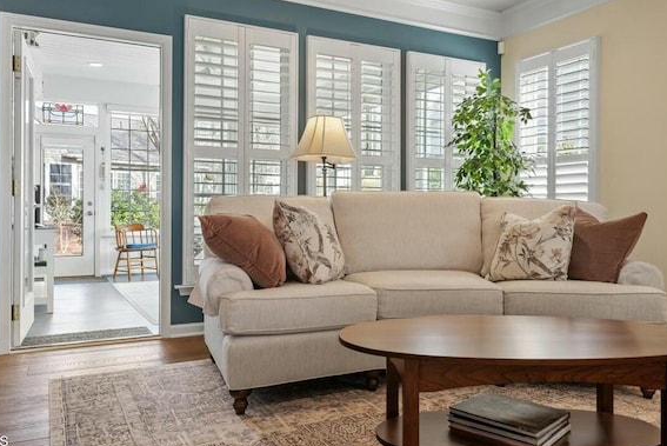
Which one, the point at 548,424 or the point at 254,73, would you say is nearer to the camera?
the point at 548,424

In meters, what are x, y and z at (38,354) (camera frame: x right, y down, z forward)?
(-1.80, 0.80, 3.43)

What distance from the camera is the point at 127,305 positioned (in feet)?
17.6

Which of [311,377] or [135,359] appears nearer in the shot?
[311,377]

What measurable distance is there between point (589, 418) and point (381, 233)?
1.67 meters

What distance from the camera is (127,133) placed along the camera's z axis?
820 cm

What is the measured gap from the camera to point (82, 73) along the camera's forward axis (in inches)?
291

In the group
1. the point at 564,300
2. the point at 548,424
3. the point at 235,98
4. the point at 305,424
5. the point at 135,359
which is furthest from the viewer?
the point at 235,98

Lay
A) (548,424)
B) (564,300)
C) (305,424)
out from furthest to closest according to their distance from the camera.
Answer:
(564,300) > (305,424) > (548,424)

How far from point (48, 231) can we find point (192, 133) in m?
1.78

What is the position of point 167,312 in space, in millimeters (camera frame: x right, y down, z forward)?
(-1162, 626, 3920)

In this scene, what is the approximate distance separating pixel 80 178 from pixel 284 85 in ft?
16.0

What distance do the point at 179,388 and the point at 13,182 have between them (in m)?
1.83

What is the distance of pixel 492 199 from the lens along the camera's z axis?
12.0 feet

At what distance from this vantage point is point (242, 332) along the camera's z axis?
2.40 meters

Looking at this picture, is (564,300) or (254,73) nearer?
(564,300)

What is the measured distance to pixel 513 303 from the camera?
2.82m

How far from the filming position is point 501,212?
11.6ft

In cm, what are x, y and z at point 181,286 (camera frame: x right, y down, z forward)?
(-107, 45, 393)

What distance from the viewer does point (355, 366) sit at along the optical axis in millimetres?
2668

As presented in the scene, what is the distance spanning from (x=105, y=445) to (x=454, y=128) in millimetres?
3854

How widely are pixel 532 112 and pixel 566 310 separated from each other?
2.68m

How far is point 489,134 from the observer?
4.73 metres
